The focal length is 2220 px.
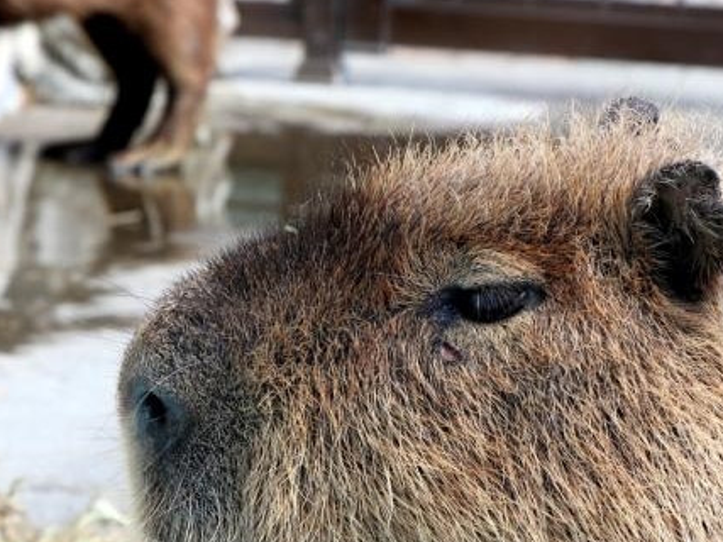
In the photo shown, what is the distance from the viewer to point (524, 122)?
8.17 feet

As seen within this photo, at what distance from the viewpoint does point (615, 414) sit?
2.14 meters

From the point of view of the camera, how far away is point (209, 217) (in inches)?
271

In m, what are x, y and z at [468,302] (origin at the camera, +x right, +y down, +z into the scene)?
(0.11, 0.03, 2.19)

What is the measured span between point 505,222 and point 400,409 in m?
0.21

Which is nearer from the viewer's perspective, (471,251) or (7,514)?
(471,251)

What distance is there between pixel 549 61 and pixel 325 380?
24.6 feet

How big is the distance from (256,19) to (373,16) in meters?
0.48

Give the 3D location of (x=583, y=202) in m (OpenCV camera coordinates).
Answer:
(0.22, -0.07, 2.20)

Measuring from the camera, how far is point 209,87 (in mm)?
7994

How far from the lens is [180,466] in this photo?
2194 mm

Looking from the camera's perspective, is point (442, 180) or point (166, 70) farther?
point (166, 70)

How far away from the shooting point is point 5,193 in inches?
283

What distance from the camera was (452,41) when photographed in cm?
843

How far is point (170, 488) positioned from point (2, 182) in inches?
209

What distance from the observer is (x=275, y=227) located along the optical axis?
2379 mm

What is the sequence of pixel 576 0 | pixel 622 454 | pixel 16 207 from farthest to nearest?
pixel 576 0 > pixel 16 207 > pixel 622 454

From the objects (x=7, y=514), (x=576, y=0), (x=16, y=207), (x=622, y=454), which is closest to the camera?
(x=622, y=454)

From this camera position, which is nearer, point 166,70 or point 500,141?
point 500,141

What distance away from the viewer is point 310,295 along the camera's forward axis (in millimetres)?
2220

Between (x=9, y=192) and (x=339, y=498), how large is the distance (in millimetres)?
5180

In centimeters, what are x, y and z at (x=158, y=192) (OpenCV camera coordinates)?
(-67, -26, 727)

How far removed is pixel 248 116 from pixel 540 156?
623cm
